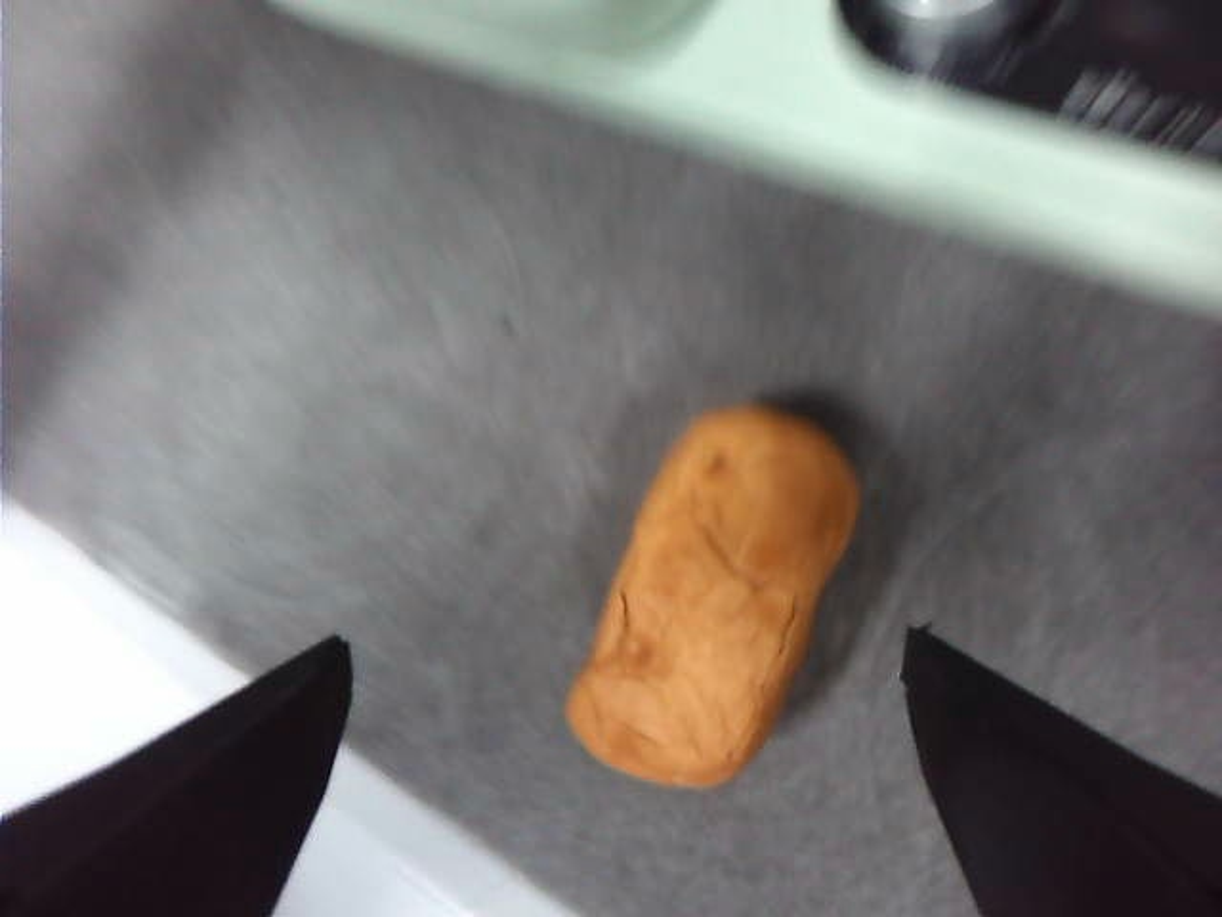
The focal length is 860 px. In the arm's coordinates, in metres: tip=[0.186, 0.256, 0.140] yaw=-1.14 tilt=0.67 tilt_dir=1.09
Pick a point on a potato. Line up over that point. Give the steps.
Potato: pixel (716, 595)
Where the gripper would land: (764, 635)
Offset right in the picture ≈ -0.009 m
Offset up in the picture ≈ 0.009 m
Picture right, in the arm's axes = (cos(yaw), sin(yaw)) = (cos(-1.14), sin(-1.14)) = (0.418, -0.909)
Picture up, in the arm's axes = (-sin(yaw), cos(yaw)) = (0.909, 0.418)
Move = offset right × picture right + offset up × picture up = -0.009 × (0.418, -0.909) + 0.009 × (0.909, 0.418) = (0.004, 0.012) m
Target = tip + move = (0.186, 0.256) + (0.004, 0.012) = (0.190, 0.268) m
Length of the move = √(0.004² + 0.012²) = 0.013 m
Lined up already (within 0.02 m)? 0.013 < 0.02, so yes
